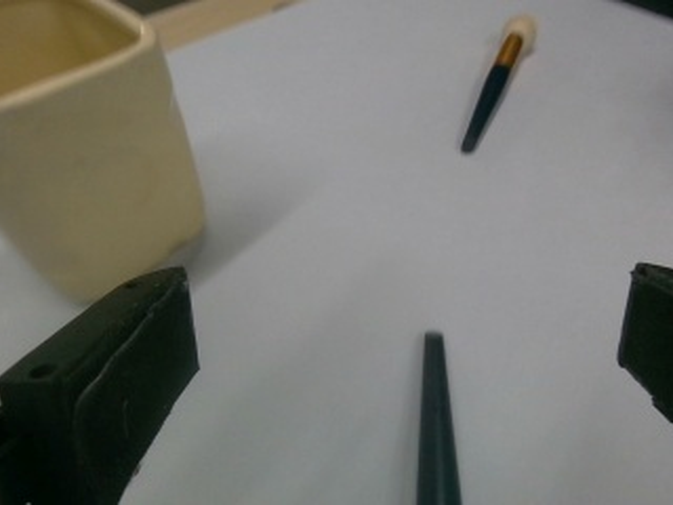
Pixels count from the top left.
The spot at pixel [333, 310] sits 9.0 inches from the camera.
By my estimate, the spot at pixel [301, 194] is 10.9 inches from the camera.
The camera depth at the cream square cup at [53, 137] is 6.2 inches.
The distance from the camera to the spot at pixel [99, 392] is 2.5 inches.
